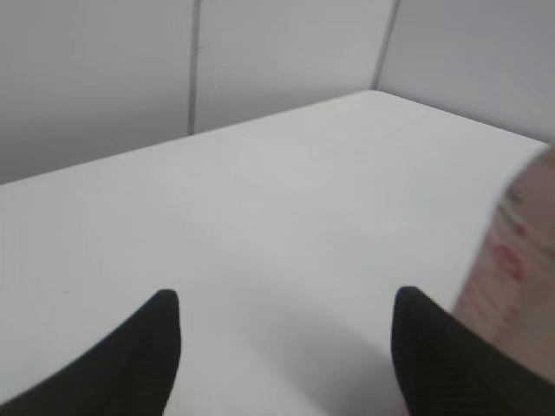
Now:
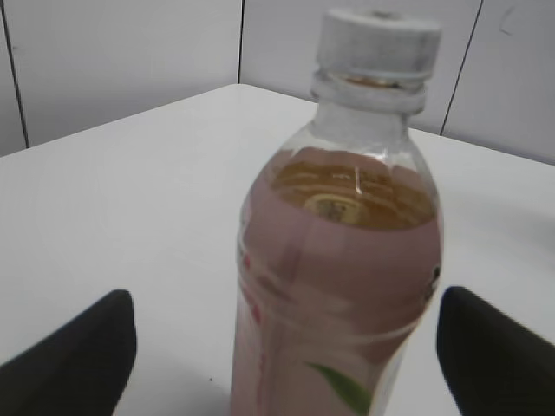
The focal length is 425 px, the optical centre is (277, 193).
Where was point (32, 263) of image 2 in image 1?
[220, 230]
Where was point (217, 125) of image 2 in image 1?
[358, 127]
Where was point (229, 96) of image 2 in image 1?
[366, 101]
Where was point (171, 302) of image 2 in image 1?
[339, 281]
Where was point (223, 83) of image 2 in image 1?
[359, 89]
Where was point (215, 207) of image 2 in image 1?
[366, 203]
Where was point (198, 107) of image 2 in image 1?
[338, 110]
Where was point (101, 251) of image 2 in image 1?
[273, 228]
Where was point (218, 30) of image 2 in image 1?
[364, 38]
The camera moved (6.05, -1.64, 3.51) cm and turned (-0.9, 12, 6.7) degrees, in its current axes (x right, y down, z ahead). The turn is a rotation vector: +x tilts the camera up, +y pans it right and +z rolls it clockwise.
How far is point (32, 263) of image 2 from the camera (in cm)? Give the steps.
Same point in image 1: (220, 230)
Lens distortion: small
With the camera's turn undone = (220, 230) rotated by (0.9, -12, -6.7) degrees = (130, 237)
Shift in x = 130 - 32 = 98 px
Pixels from centre = 130 - 277 = -147 px
Depth = (focal length × move right - pixels from centre × move ahead) / shift = (425 × 6.05 - (-147) × 3.51) / 98 = (2571.25 - (-515.97)) / 98 = 3087.22 / 98 = 31.5 cm
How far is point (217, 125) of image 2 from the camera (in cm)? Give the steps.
Same point in image 1: (358, 127)
Lens distortion: small
With the camera's turn undone = (358, 127) rotated by (0.9, -12, -6.7) degrees = (260, 118)
Shift in x = 260 - 217 = 43 px
Pixels from centre = 260 - 277 = -17 px
Depth = (focal length × move right - pixels from centre × move ahead) / shift = (425 × 6.05 - (-17) × 3.51) / 43 = (2571.25 - (-59.67)) / 43 = 2630.92 / 43 = 61.2 cm
